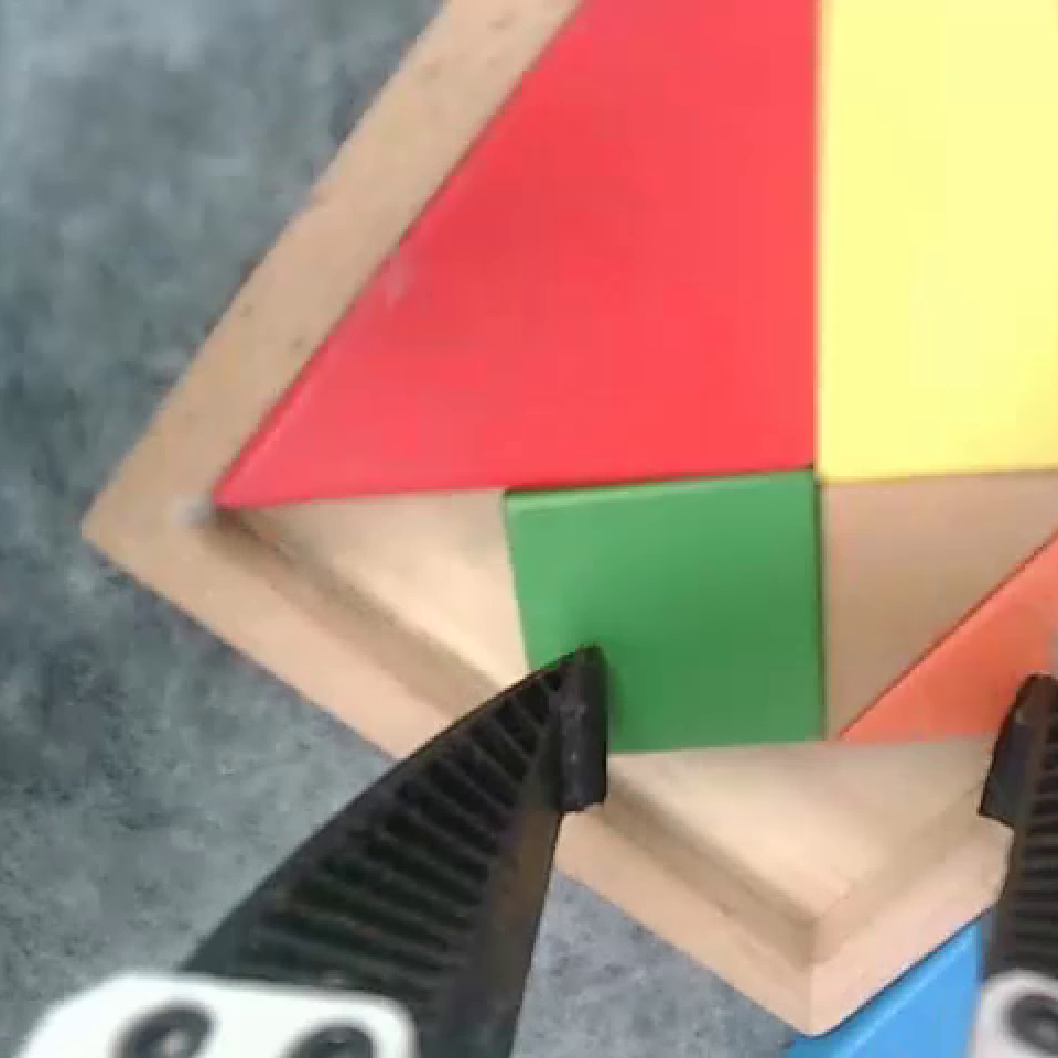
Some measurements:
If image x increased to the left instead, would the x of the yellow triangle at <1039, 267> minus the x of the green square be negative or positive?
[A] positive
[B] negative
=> [B] negative
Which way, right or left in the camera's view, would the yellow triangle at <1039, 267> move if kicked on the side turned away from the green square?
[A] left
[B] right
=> [A] left
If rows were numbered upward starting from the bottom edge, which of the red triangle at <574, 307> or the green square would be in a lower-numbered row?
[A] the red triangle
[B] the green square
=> [B] the green square
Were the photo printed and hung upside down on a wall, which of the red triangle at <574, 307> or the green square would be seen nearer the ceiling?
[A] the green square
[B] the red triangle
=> [A] the green square
